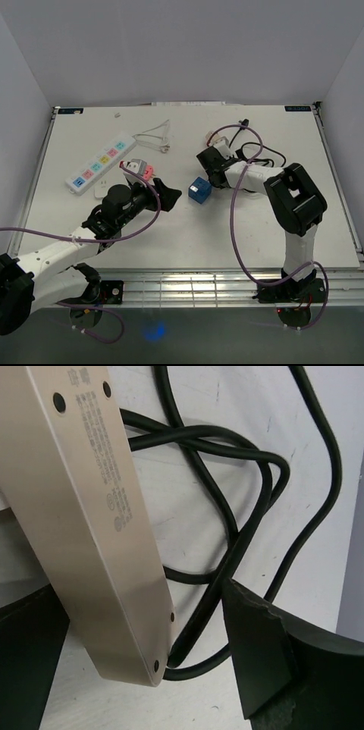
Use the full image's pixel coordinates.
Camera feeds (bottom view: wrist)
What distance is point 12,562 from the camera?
0.13 m

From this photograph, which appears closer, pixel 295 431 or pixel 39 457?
pixel 39 457

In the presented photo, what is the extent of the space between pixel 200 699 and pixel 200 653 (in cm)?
4.4

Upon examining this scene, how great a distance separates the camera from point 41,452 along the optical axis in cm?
8.4

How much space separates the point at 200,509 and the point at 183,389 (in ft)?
0.24

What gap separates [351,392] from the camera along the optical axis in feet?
1.11

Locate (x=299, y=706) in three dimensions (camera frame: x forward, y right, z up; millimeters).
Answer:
(71, 27, -37)

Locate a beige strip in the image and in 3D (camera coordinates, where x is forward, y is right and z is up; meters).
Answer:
(95, 510), at (0.098, -0.029, 0.013)

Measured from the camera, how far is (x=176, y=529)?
196 millimetres

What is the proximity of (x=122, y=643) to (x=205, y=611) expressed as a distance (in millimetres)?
59

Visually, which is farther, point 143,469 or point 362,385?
point 362,385

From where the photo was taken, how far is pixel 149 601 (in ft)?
0.44

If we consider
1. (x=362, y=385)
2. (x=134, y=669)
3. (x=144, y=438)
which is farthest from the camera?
(x=362, y=385)

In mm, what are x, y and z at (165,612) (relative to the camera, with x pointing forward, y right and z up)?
(151, -9, -33)

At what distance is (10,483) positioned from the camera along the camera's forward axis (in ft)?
0.30

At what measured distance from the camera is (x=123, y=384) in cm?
15.4

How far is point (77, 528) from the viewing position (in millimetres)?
96

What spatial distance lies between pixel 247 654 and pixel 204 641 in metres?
0.13
